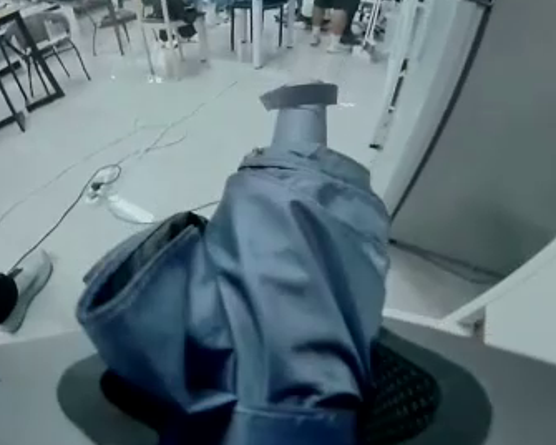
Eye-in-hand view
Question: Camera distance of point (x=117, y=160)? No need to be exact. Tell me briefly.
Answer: It's about 96 cm away.

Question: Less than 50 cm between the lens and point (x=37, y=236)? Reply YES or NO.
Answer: NO

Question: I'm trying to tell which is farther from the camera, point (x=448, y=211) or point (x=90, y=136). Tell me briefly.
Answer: Point (x=90, y=136) is further.

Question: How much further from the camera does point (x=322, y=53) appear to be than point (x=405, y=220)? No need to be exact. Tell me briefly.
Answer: Point (x=322, y=53) is farther by 131 cm.

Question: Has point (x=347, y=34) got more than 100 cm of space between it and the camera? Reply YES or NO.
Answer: YES

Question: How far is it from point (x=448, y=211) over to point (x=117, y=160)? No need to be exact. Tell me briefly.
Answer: Roughly 123 cm.

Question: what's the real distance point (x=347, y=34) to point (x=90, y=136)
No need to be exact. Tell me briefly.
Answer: The distance is about 232 cm.

